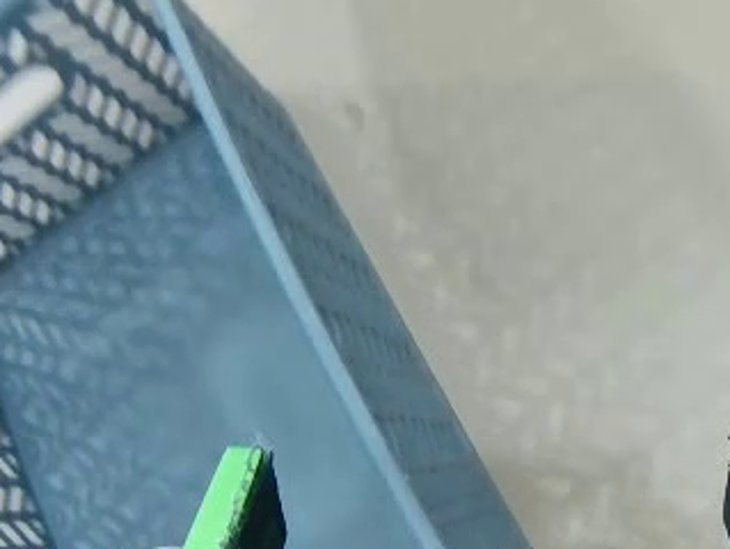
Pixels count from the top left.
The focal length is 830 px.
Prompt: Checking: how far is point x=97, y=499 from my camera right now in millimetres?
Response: 368 mm.

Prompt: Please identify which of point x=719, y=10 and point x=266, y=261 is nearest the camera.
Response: Point x=719, y=10.

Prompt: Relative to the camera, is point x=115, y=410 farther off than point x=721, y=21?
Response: Yes.

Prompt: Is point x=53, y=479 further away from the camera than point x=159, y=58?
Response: Yes.

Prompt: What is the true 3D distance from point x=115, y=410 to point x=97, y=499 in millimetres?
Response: 44 mm.

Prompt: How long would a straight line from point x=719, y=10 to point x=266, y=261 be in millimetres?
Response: 218 mm.

